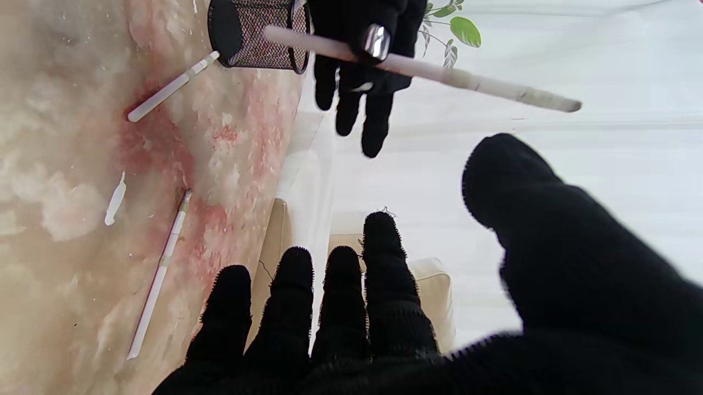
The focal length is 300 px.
Between the surface at (263, 147) and the surface at (271, 60), the distance is twenty-one centimetres.
Between the surface at (678, 66) and the surface at (152, 327), the distance is one hundred twenty-nine centimetres.
Between the surface at (153, 23) and the surface at (293, 108), the distance is forty-five centimetres.
The surface at (200, 34) is at a depth of thirty-three centimetres.
